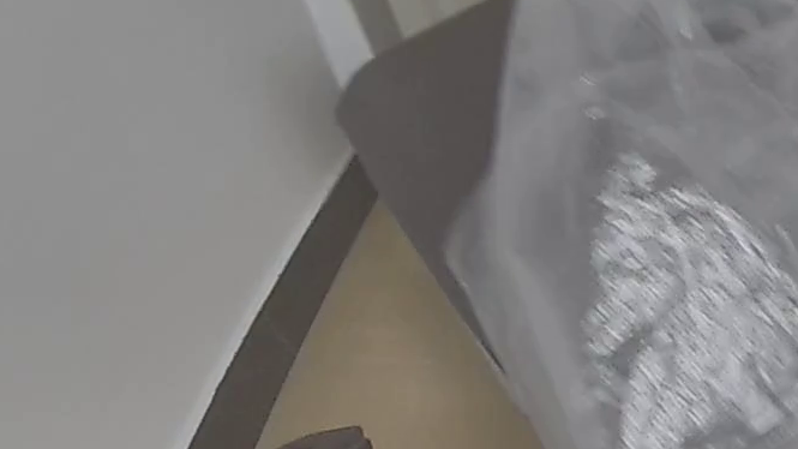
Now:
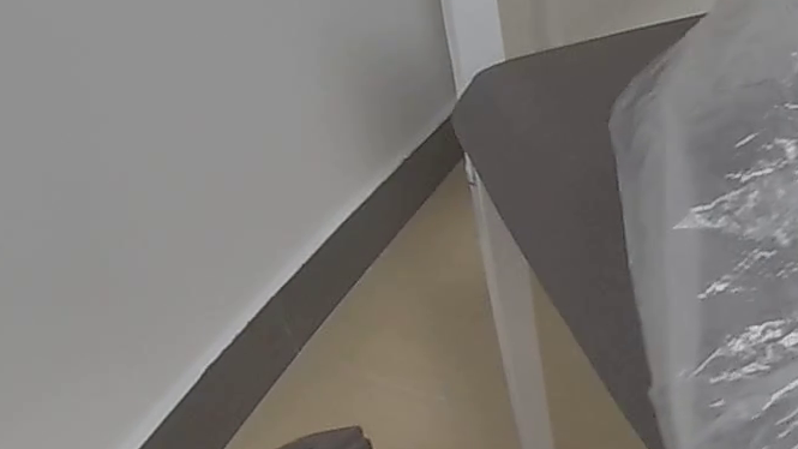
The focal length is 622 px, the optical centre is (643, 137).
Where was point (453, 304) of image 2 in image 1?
[423, 274]
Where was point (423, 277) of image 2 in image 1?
[391, 257]
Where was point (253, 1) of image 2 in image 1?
[171, 49]
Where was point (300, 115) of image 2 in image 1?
[242, 139]
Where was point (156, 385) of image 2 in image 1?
[176, 411]
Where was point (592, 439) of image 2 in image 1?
hidden
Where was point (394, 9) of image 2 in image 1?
[304, 18]
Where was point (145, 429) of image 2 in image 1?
out of view
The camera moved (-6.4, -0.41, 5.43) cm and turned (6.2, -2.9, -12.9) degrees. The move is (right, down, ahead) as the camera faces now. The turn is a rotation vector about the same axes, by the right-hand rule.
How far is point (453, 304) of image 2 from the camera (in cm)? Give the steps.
Same point in image 1: (423, 274)
Lens distortion: too large to triangulate
Estimated depth: about 75.6 cm
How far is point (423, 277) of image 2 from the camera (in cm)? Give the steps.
Same point in image 1: (391, 257)
Lens distortion: too large to triangulate
Estimated depth: about 79.6 cm
